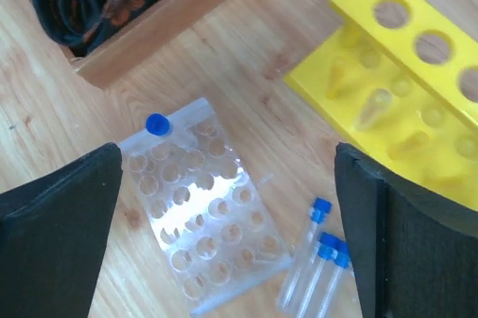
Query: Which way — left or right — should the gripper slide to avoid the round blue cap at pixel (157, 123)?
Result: Right.
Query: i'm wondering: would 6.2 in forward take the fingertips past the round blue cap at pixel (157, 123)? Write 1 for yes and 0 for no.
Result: 1
